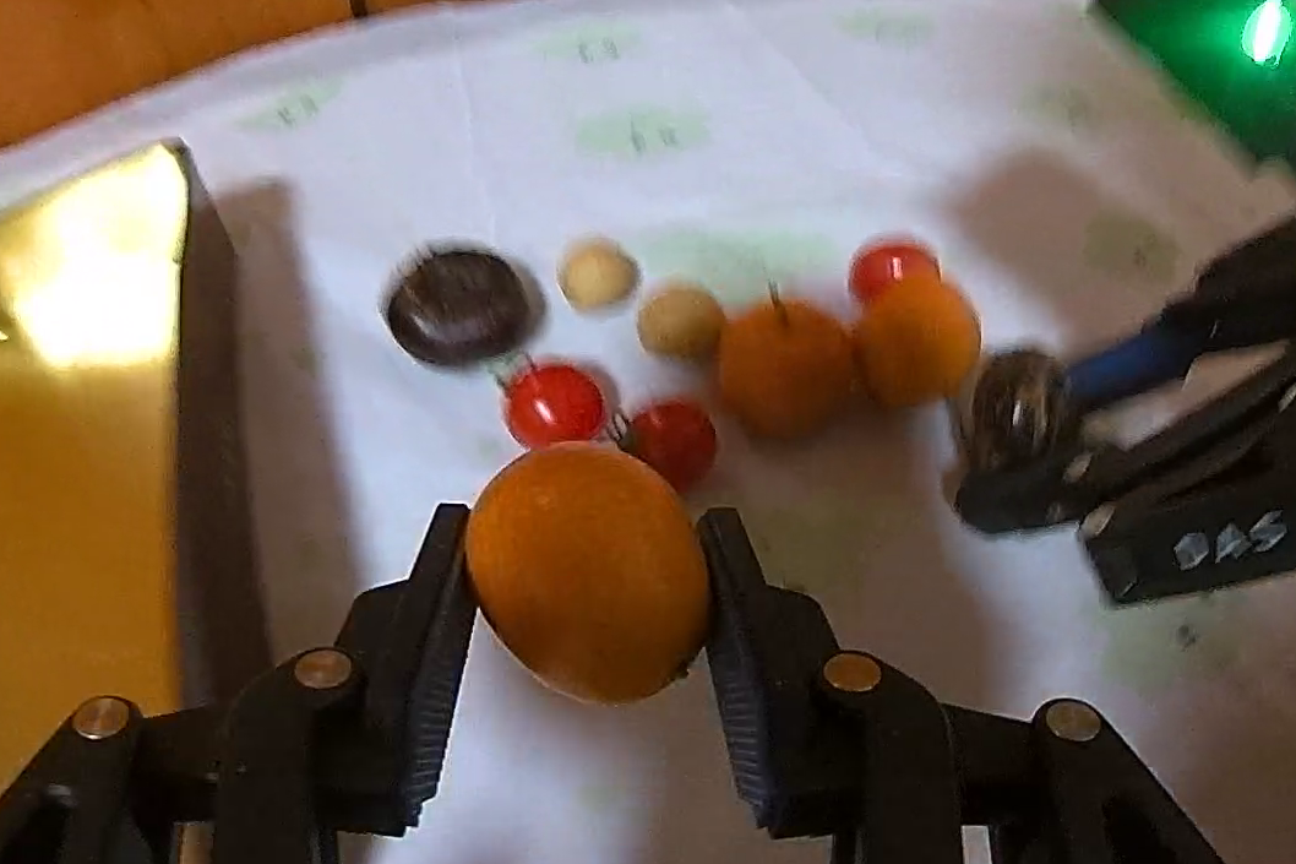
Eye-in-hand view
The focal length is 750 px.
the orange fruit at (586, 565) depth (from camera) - 9.4 cm
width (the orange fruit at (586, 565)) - 3.1 cm
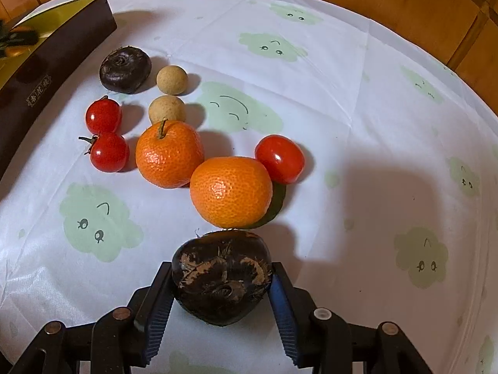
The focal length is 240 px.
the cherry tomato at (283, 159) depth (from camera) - 13.0 cm
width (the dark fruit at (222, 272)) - 4.4 cm
